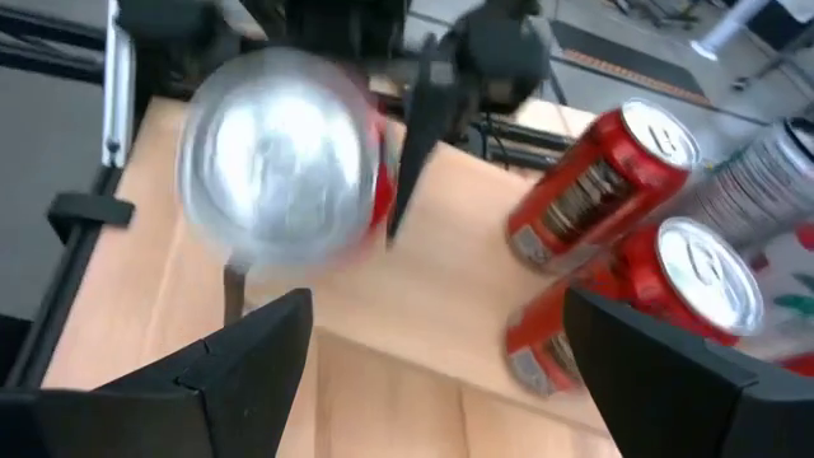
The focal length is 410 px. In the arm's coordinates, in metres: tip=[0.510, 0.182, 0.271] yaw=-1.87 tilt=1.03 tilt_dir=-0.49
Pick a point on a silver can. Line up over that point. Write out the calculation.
Silver can: pixel (753, 201)
Going straight down, the gripper lands at: (310, 455)
Offset right in the picture ≈ 0.197 m
Offset up in the picture ≈ 0.098 m
Picture right, in the arm's axes = (cos(yaw), sin(yaw)) = (cos(-1.87), sin(-1.87)) = (-0.295, -0.956)
Picture up, in the arm's axes = (-sin(yaw), cos(yaw)) = (0.956, -0.295)
Move = offset right * picture right + offset up * picture up = 0.197 * (-0.295, -0.956) + 0.098 * (0.956, -0.295) = (0.036, -0.217) m
Goal = tip + move = (0.510, 0.182) + (0.036, -0.217) = (0.546, -0.035) m
Distance to move = sqrt(0.036^2 + (-0.217)^2) = 0.220 m
Already lined up (within 0.02 m)? 0.220 >= 0.02, so no
